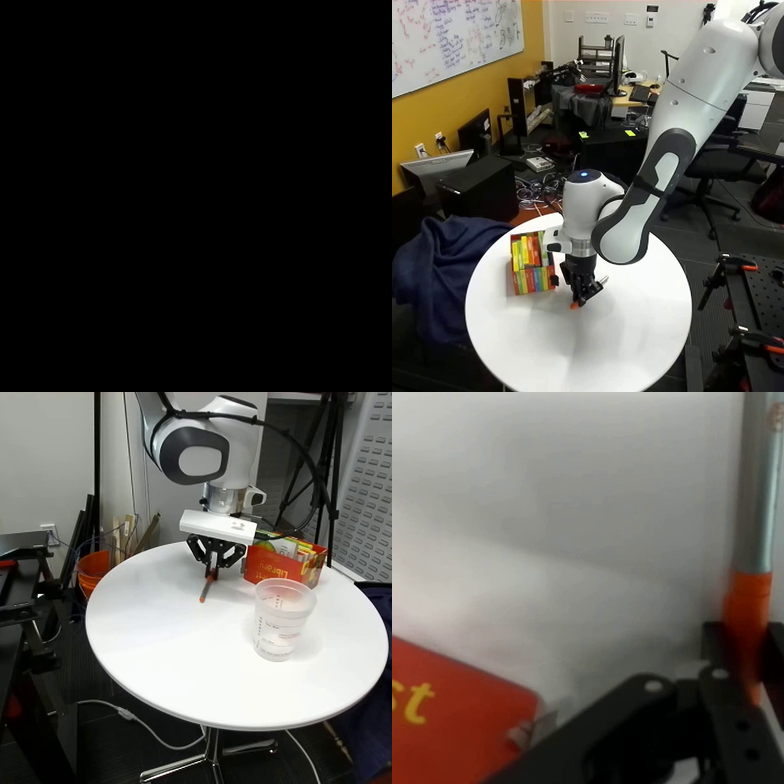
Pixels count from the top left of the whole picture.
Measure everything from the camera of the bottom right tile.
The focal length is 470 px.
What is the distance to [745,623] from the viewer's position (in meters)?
0.155

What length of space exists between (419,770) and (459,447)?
0.092m

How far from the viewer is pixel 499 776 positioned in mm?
92

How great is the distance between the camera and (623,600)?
6.48 inches

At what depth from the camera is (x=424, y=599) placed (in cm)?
16.8

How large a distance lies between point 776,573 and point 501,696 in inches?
4.20

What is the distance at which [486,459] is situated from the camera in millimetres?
147

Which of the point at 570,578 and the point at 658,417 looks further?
the point at 570,578

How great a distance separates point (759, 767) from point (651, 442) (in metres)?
0.098

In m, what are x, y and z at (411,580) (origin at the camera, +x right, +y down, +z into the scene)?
(-0.057, -0.002, 0.165)

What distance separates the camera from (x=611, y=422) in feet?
0.459

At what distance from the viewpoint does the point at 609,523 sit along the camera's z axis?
15.3 cm

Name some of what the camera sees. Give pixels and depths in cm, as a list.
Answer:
- orange cap [748, 608]: 15.3 cm

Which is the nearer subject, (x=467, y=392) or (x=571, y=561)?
(x=467, y=392)

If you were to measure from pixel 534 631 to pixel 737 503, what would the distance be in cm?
8.3

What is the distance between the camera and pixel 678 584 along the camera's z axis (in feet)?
0.526

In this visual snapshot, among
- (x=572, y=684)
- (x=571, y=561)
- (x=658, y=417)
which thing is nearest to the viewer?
(x=658, y=417)

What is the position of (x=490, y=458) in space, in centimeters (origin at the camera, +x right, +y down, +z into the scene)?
(-2.8, -3.9, 14.7)
